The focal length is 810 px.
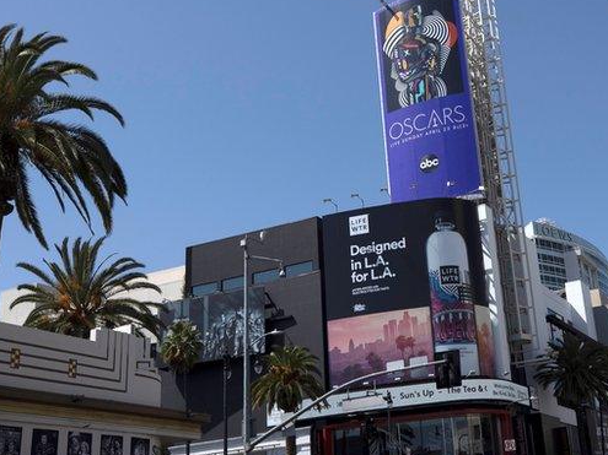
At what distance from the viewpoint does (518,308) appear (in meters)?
70.8

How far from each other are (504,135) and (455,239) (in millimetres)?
13909

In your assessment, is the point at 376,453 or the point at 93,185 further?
the point at 376,453

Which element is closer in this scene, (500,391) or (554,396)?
(500,391)

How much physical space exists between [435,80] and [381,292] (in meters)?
19.5

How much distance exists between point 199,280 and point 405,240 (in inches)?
955

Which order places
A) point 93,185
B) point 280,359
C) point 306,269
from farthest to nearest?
1. point 306,269
2. point 280,359
3. point 93,185

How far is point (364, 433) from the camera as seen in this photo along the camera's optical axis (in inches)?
1714

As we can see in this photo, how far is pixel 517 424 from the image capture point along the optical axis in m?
66.6

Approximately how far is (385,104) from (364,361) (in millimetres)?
23425

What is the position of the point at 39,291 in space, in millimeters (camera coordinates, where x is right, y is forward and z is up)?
(-15050, 49658, -3712)

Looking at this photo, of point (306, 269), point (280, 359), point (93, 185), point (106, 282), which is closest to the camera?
point (93, 185)

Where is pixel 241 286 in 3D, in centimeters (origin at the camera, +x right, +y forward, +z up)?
(-574, 7814, -556)

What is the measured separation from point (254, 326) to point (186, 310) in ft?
26.8

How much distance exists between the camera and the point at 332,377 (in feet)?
222

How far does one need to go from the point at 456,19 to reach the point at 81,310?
42.3 meters

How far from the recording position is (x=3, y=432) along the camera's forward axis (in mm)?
28125

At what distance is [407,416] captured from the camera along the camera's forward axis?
63028 millimetres

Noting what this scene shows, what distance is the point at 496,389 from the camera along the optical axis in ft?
201

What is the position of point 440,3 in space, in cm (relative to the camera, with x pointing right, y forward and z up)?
(1226, 7262, 2022)

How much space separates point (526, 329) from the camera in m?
71.3

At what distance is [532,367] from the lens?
72.7m
